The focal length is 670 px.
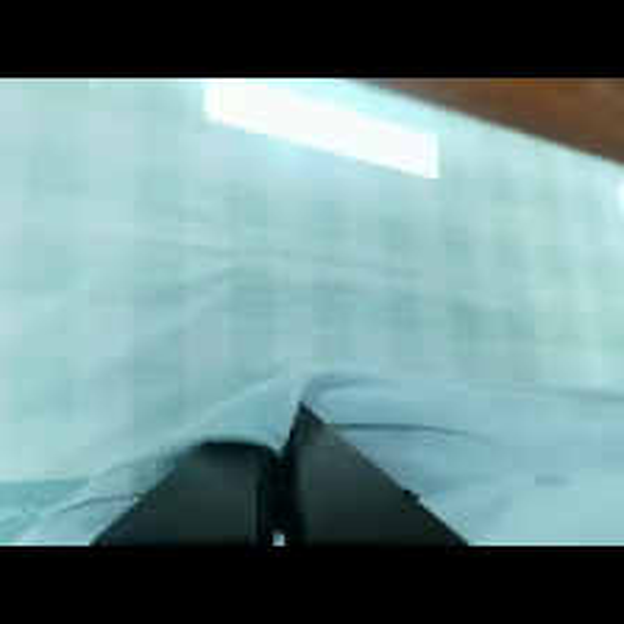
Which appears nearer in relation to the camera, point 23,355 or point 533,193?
point 23,355

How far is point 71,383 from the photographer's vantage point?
1.414 feet

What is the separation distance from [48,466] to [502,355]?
426mm

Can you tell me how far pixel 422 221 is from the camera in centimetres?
63.2

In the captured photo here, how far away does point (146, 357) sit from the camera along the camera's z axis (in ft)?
1.515

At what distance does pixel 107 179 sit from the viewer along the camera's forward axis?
1.586 feet

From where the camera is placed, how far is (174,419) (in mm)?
461

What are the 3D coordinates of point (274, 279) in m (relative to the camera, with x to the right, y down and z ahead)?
(-0.013, -0.034, 0.532)

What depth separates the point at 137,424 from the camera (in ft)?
1.465

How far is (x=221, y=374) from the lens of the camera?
1.600 feet

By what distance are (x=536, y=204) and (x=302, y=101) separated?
0.969 feet

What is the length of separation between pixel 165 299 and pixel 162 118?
0.490 ft

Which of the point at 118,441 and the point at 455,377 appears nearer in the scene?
the point at 118,441

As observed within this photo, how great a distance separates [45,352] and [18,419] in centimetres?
4.6

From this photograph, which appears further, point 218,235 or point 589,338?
point 589,338

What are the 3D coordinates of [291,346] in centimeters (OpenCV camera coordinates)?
(0.0, 1.9, 52.4)

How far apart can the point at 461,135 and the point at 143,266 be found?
15.18 inches

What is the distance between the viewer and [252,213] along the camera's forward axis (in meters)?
0.537

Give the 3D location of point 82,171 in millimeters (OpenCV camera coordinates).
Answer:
(-148, -108, 476)

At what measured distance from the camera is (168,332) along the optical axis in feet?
1.557

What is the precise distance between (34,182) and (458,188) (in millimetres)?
405
